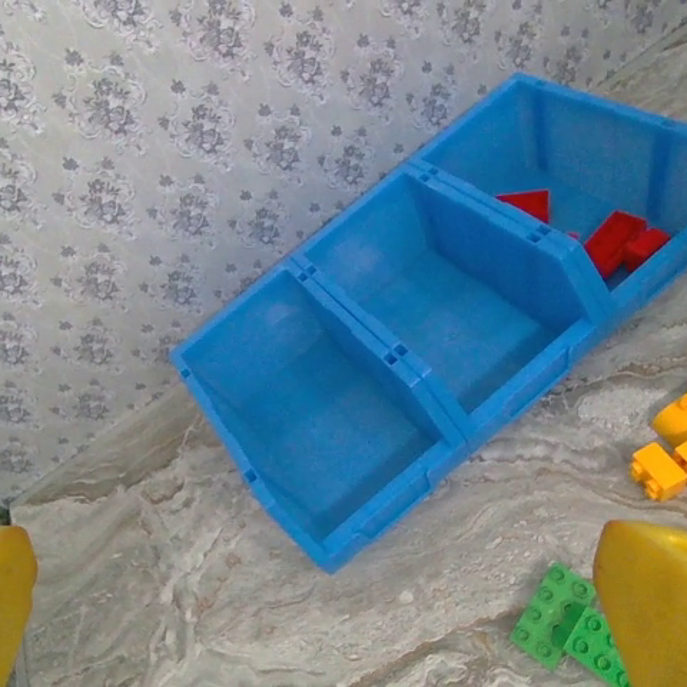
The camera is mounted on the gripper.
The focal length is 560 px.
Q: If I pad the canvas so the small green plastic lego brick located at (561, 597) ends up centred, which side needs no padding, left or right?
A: left
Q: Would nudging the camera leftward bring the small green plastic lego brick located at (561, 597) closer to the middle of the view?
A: no
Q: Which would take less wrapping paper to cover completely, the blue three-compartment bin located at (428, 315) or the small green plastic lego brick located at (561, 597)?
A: the small green plastic lego brick
